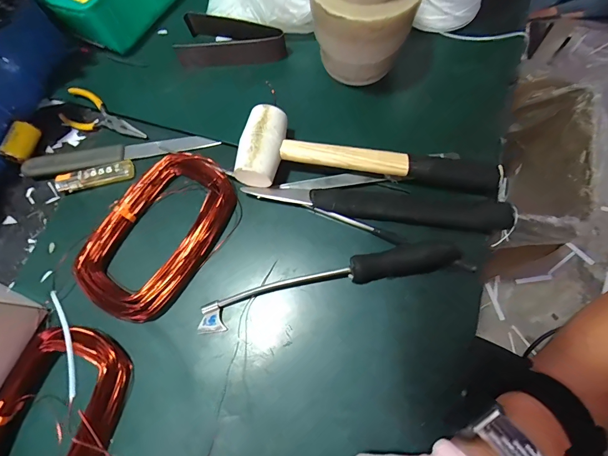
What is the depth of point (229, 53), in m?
0.427
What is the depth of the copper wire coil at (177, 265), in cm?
36.3
